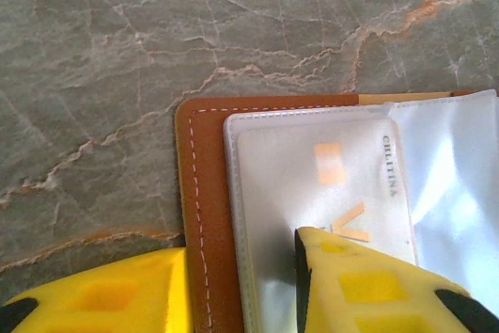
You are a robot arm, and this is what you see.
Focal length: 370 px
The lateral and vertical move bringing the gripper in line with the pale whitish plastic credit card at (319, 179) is 20 millimetres to the right and 12 millimetres up.
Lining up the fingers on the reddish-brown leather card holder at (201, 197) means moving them 10 millimetres to the left and 14 millimetres up.
